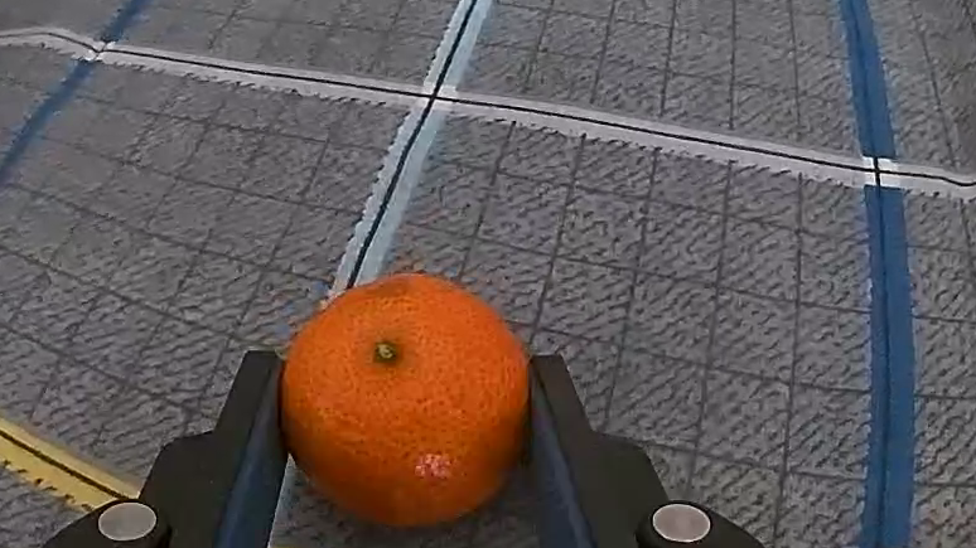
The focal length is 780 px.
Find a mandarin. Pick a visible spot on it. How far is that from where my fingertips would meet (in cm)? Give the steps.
Where the fingertips would meet: at (405, 387), depth ≈ 12.9 cm
Mandarin: at (404, 398), depth ≈ 10.3 cm
Ahead = object depth - fingertip depth = 10.3 - 12.9 = -2.6 cm
Right of the fingertips ≈ 0.0 cm
Down from the fingertips ≈ -0.6 cm
Distance = √(ahead² + right² + down²) = √((-2.6)² + 0.0² + (-0.6)²) = 2.7 cm
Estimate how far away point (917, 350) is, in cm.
12.0
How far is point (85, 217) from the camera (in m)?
0.172
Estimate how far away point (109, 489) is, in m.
0.127
